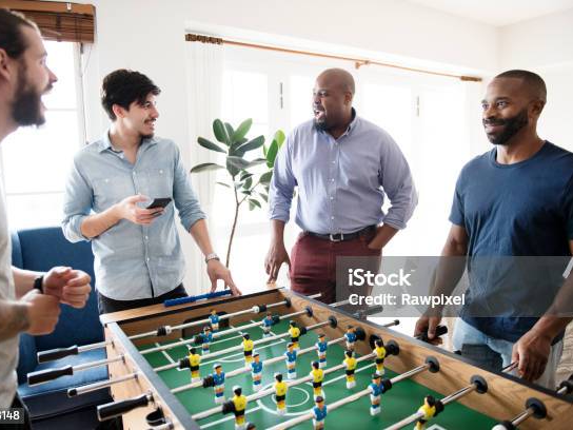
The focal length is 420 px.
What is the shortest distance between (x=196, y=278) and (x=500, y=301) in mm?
2244

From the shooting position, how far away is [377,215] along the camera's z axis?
2392mm

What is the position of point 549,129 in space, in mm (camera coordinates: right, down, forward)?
(3336, -1090, 5401)

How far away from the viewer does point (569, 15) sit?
4.84 m

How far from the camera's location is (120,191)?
1.85 metres

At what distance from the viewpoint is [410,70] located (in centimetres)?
498

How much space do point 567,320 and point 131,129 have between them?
6.00 feet

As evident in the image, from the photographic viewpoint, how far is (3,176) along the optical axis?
2.79 meters

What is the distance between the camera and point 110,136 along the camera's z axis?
1896mm

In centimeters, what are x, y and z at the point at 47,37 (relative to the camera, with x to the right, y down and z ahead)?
(-146, -109, 254)

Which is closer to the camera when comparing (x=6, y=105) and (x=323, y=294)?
(x=6, y=105)

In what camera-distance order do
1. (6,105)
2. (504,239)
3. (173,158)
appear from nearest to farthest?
(6,105)
(504,239)
(173,158)

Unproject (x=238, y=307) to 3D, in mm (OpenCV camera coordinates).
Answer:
(-193, 370, 1683)

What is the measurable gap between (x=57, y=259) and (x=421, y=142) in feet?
14.0

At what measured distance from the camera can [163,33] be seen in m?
2.96

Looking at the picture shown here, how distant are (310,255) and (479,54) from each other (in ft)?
14.2

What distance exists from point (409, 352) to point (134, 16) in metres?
2.75

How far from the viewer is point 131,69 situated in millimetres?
2858

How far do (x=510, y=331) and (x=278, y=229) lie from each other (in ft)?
4.34

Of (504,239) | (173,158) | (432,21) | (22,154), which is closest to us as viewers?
(504,239)

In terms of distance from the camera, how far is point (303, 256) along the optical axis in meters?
2.38

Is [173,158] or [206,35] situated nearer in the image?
[173,158]

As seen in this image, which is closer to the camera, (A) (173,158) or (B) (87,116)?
(A) (173,158)
